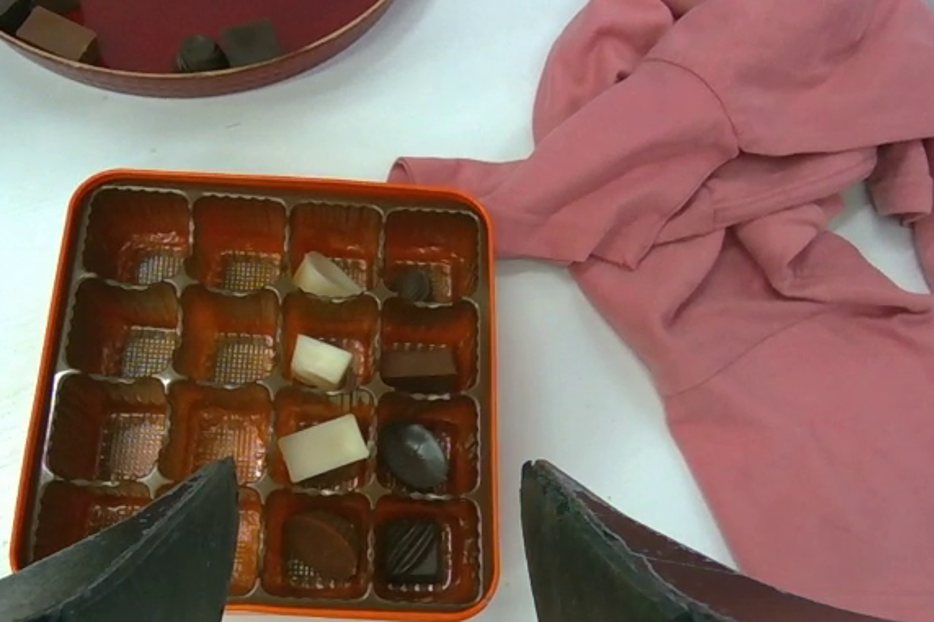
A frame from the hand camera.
Ignoring sideways offset, the orange gridded tin at (170, 390) is ahead of the fingertips along the gripper's pointing direction by 11.0 centimeters.
In the gripper's forward direction, the gap from the tips to the chocolate at (410, 448) measures 9.5 centimeters.
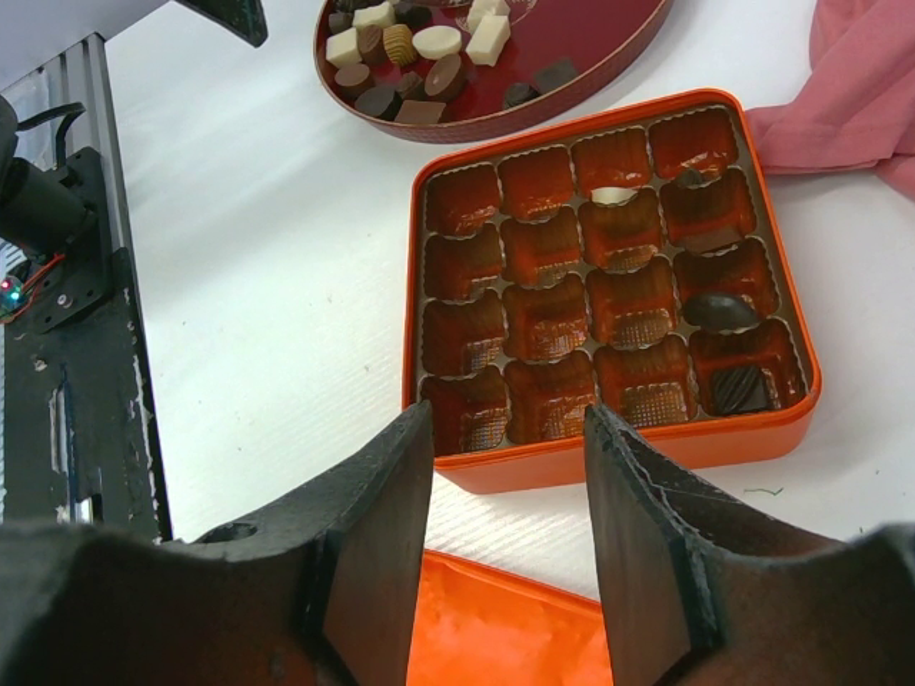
Ignoring sideways offset, the orange tin at (555, 277) is ahead of the fingertips along the gripper's pointing direction by 16.5 centimeters.
In the gripper's forward direction, the gap from the tips to the round dark-red plate at (594, 32) measures 36.9 centimeters.
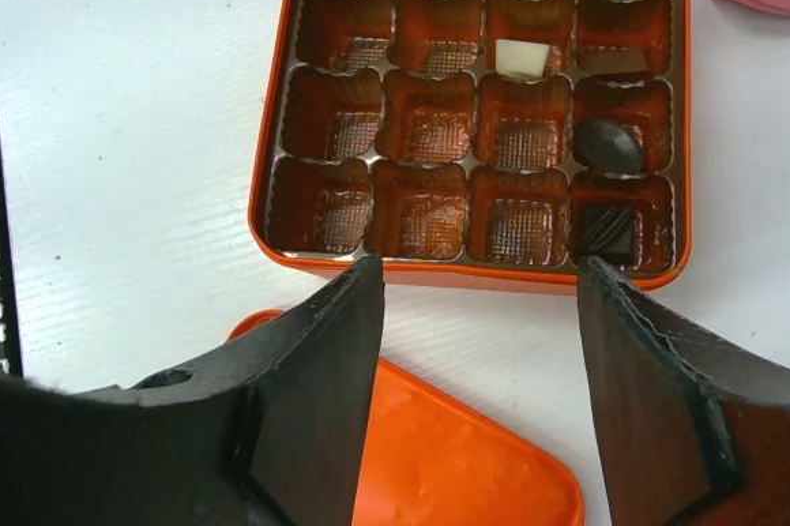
Ignoring sideways offset, the orange gridded tin at (421, 168) is ahead of the fingertips along the gripper's pointing direction by 10.0 centimeters.
